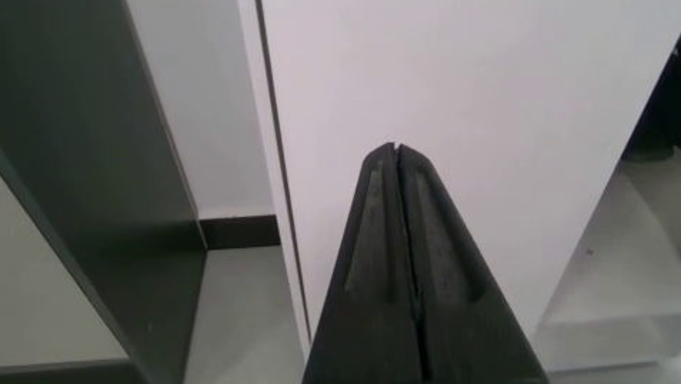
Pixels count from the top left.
the depth at the surface at <22, 331>?
Approximately 47.5 centimetres
Tell me which of the surface at <561, 356> and the shut door @ <474, 59> is more distant from the lens.
The surface at <561, 356>
For this image, determine the depth of the surface at <76, 330>.
Approximately 48.1 centimetres
Which of the surface at <269, 287> and the surface at <139, 356> is the camera farther from?
The surface at <269, 287>
Give me the range from the camera to the surface at <140, 217>.
Approximately 55.7 centimetres
Estimate how far from the lens the surface at <517, 82> is.
Approximately 29.2 centimetres
